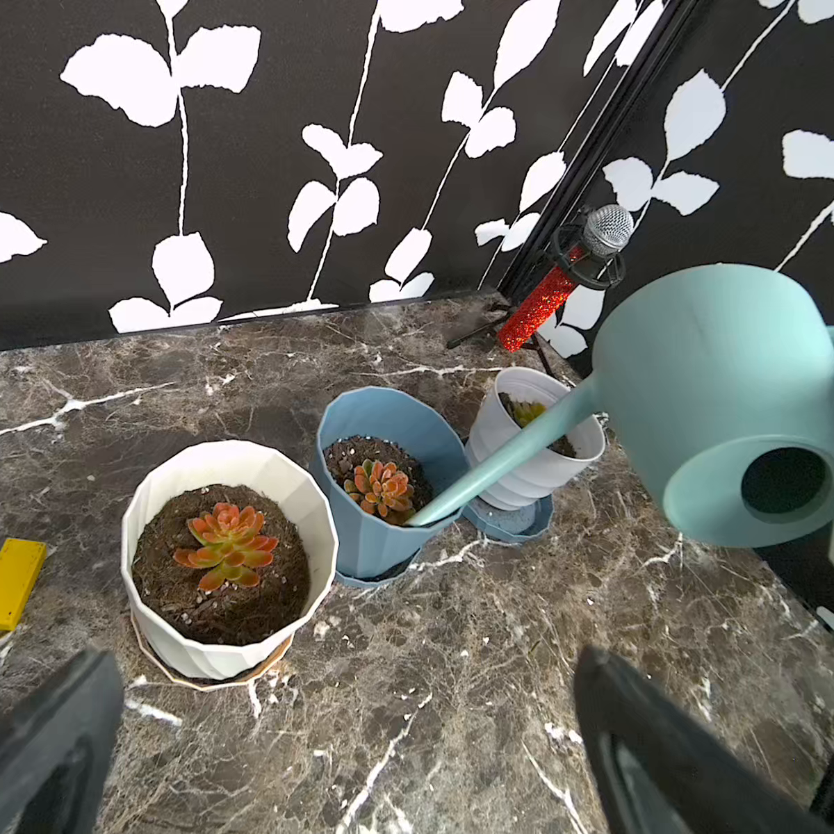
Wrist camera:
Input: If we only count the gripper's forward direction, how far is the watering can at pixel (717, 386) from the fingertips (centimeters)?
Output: 18.6
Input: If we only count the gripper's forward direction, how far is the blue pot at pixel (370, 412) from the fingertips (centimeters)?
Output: 33.0
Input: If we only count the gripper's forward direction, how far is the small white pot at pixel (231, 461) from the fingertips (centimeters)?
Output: 23.4
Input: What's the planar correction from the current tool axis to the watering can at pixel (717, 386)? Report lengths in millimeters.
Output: right by 217; down by 27
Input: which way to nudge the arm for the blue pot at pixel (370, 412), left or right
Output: right
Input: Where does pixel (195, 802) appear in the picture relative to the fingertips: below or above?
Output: below
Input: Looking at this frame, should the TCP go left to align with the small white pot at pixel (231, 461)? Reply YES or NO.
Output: YES
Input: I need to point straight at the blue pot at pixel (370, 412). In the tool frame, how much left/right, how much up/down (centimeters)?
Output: right by 2.2; down by 11.8
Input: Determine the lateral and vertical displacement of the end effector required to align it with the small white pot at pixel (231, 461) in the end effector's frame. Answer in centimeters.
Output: left by 8.7; down by 10.7
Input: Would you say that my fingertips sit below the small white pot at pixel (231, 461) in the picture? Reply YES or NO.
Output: YES
